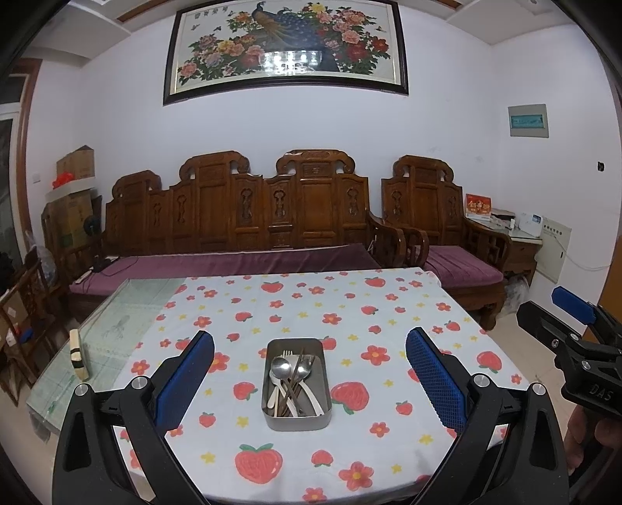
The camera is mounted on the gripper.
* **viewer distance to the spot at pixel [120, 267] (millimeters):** 1287
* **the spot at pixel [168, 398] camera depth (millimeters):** 63
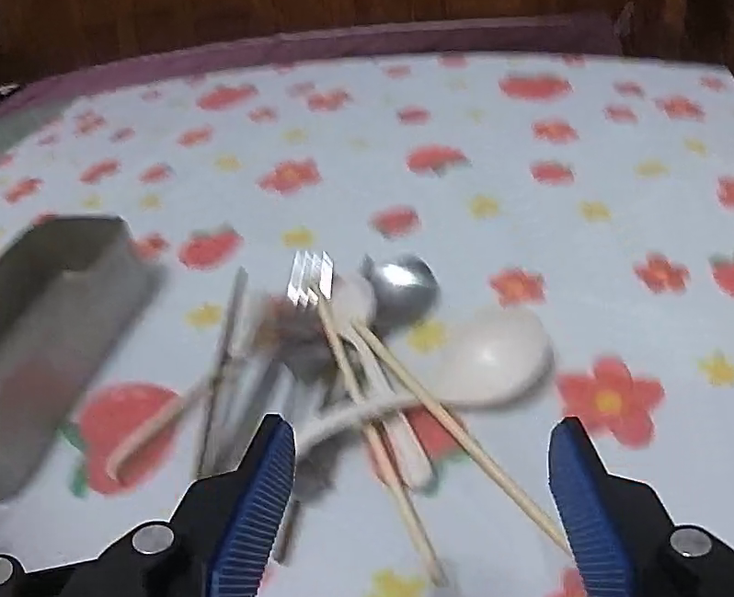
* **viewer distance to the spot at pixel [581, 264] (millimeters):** 342
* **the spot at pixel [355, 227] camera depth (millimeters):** 411
